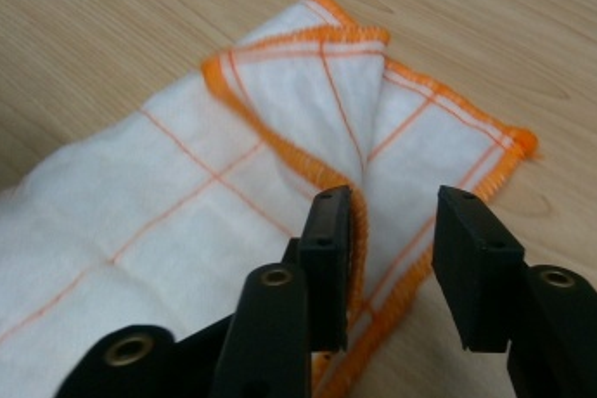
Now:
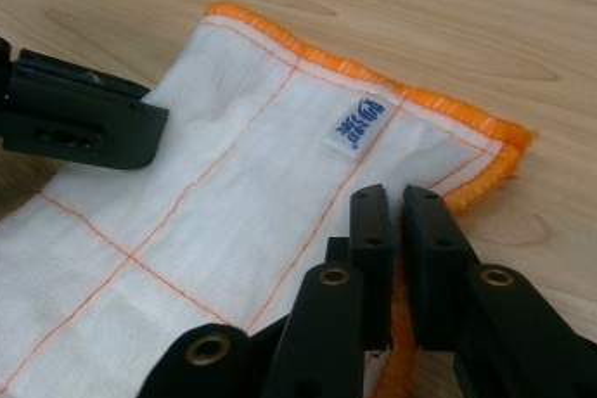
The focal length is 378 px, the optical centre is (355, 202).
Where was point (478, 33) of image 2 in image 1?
[508, 50]
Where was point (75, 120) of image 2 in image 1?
moved
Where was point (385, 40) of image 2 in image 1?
[432, 41]
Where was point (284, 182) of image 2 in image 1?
[348, 137]
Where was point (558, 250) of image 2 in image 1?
[555, 222]
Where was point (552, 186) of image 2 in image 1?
[556, 176]
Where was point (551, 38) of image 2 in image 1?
[565, 65]
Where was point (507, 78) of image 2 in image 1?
[529, 90]
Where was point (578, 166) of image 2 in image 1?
[576, 165]
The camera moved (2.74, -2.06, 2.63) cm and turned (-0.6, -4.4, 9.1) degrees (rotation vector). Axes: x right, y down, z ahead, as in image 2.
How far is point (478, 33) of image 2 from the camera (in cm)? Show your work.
Match in image 1: (508, 50)
Lens distortion: small
Without the rotation = (508, 50) rotated by (0.6, 4.4, -9.1) degrees = (516, 15)
Disparity in x = 516 - 478 = 38 px
Pixels from centre = 516 - 355 = 161 px
Depth = (focal length * move right - pixels from centre * move ahead) / disparity = (378 * 2.74 - 161 * 2.63) / 38 = (1035.72 - 423.43) / 38 = 612.29 / 38 = 16.1 cm
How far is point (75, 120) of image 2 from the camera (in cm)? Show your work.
Match in image 1: it moved, so can't triangulate
Estimated depth ≈ 9.6 cm
